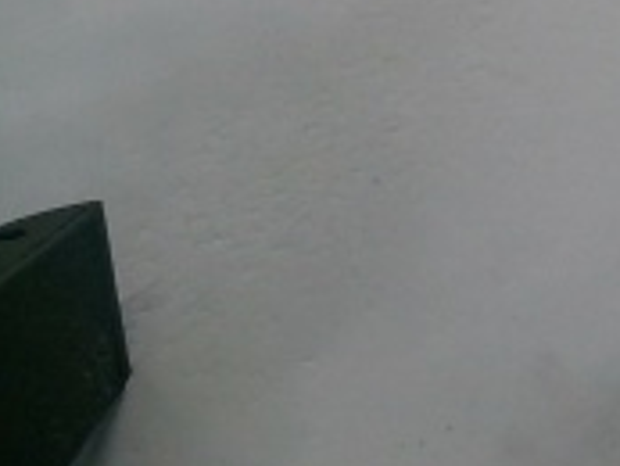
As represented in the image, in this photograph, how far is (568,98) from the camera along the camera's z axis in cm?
11.1

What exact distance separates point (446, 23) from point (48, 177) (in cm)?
6.2

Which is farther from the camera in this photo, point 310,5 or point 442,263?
point 310,5

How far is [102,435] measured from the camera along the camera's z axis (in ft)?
0.322

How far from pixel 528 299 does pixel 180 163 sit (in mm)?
52

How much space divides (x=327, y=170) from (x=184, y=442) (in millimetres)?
41

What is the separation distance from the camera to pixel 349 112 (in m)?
0.114

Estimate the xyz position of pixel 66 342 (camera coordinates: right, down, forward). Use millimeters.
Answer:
(-24, 11, 82)

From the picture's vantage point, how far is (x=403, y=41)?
0.119 metres

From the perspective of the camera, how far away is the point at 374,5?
122 millimetres

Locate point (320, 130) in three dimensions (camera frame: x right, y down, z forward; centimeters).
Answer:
(0.2, -1.5, 11.3)

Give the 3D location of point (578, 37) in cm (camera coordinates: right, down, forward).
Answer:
(4.1, -3.0, 11.5)

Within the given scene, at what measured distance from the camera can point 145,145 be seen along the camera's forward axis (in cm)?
11.6

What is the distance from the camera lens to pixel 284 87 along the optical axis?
4.62 inches

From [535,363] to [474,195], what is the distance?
0.025 m

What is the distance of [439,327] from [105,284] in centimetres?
4.0

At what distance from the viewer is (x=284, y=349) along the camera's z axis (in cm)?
10.0

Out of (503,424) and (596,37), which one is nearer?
(503,424)

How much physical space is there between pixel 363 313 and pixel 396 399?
0.47 inches

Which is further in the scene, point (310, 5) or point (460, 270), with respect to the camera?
point (310, 5)

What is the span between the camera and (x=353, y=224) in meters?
0.106
